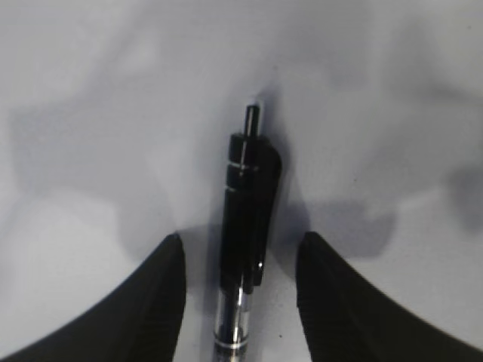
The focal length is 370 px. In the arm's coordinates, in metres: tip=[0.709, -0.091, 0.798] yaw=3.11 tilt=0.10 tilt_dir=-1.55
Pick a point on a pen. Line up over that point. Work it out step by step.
Pen: pixel (253, 170)
Going straight down, the gripper lands at: (239, 243)
Offset right in the picture ≈ 0.004 m
Offset up in the picture ≈ 0.029 m
Picture right, in the arm's axes = (cos(yaw), sin(yaw)) = (cos(3.11), sin(3.11)) = (-1.000, 0.032)
Picture up, in the arm's axes = (-sin(yaw), cos(yaw)) = (-0.032, -1.000)
Move = offset right × picture right + offset up × picture up = 0.004 × (-1.000, 0.032) + 0.029 × (-0.032, -1.000) = (-0.005, -0.029) m
Target = tip + move = (0.709, -0.091) + (-0.005, -0.029) = (0.704, -0.120) m
Distance to move = √((-0.005)² + (-0.029)²) = 0.029 m
Lined up already (within 0.02 m)? 0.029 ≥ 0.02, so no
